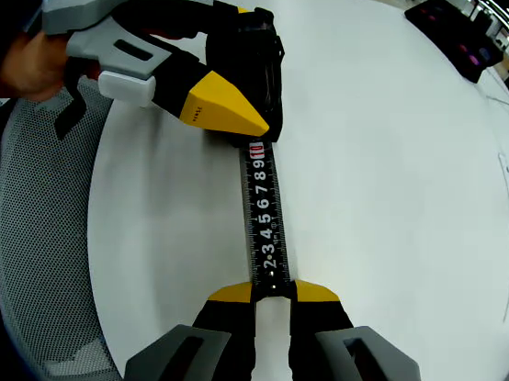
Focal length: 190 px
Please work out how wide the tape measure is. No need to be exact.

Approx. 2 centimeters.

